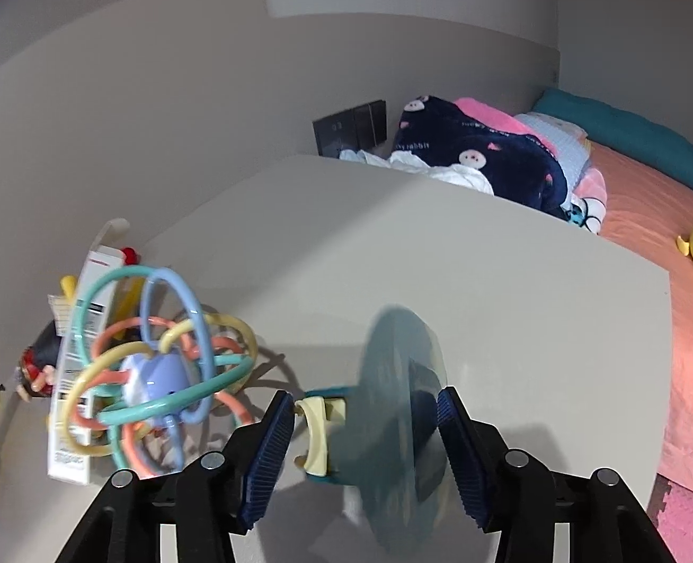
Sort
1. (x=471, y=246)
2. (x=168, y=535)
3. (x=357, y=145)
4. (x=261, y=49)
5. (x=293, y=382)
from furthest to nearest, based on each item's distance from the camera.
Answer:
1. (x=357, y=145)
2. (x=261, y=49)
3. (x=471, y=246)
4. (x=293, y=382)
5. (x=168, y=535)

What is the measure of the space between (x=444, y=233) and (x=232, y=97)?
305 mm

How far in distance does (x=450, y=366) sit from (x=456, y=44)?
853mm

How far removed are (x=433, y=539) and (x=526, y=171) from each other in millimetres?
467

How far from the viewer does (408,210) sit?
286 millimetres

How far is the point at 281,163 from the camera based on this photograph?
1.398 feet

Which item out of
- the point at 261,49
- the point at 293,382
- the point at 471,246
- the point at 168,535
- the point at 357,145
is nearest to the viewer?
the point at 168,535

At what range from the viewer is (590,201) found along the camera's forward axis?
63.2cm

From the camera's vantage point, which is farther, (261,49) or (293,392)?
(261,49)

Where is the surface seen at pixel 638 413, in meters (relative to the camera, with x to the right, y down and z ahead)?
(0.167, 0.070, 0.119)

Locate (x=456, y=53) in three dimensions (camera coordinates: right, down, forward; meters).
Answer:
(0.271, -0.604, 0.663)

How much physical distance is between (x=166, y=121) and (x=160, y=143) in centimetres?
2.6

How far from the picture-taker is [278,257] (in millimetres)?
265

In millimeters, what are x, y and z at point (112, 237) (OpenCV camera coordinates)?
(-167, -36, 189)

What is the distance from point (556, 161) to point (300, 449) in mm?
529

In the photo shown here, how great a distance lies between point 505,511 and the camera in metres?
0.054

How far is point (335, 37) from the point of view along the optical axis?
40.7 cm

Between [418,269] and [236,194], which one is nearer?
[418,269]

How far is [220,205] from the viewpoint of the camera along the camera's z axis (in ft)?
1.181

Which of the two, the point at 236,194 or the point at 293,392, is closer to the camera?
the point at 293,392

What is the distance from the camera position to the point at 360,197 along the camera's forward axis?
0.316 metres

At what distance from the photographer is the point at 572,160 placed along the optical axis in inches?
26.12

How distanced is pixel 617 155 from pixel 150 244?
68.23 inches
